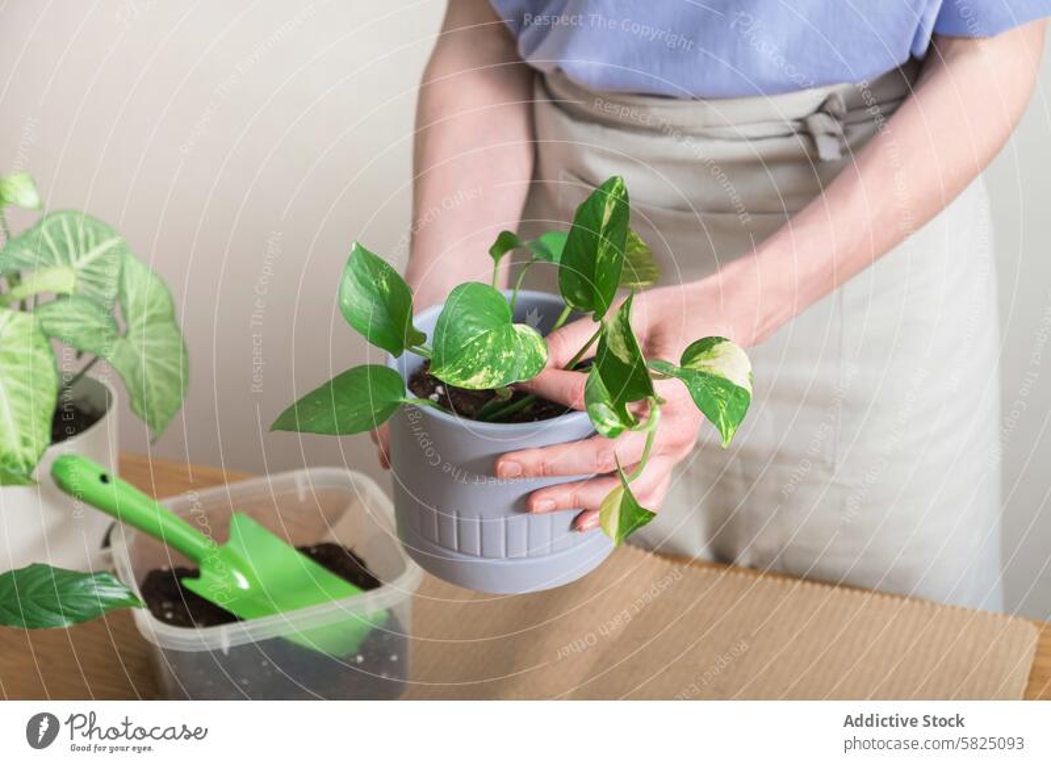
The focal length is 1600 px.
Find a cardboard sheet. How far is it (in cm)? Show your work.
Position in the image: (706, 642)
Endpoints: (417, 631), (1031, 647)
Apparent size = sqrt((1031 - 417)**2 + (647 - 631)**2) = 614 px
Real size ~ 45.1 cm
Distance from the camera = focal length * real size / apparent size = 1600 * 45.1 / 614 = 117.5 cm
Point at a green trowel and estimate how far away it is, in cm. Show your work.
Position in the image: (230, 563)
Endpoints: (54, 465), (367, 634)
Apparent size = sqrt((367 - 54)**2 + (634 - 465)**2) = 356 px
Real size ~ 26.5 cm
Distance from the camera = focal length * real size / apparent size = 1600 * 26.5 / 356 = 119.1 cm
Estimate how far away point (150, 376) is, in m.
1.31
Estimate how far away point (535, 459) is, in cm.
92.4
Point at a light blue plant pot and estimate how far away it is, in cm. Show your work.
Position in the image: (484, 502)
Endpoints: (434, 308), (515, 592)
Apparent size = sqrt((515 - 434)**2 + (592 - 308)**2) = 295 px
Real size ~ 17.8 cm
Distance from the camera = focal length * real size / apparent size = 1600 * 17.8 / 295 = 96.5 cm
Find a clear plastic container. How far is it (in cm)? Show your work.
Position in the image: (264, 639)
Endpoints: (135, 621), (419, 568)
Apparent size = sqrt((419 - 135)**2 + (621 - 568)**2) = 289 px
Real size ~ 20.9 cm
Distance from the camera = focal length * real size / apparent size = 1600 * 20.9 / 289 = 115.7 cm
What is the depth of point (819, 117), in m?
1.24
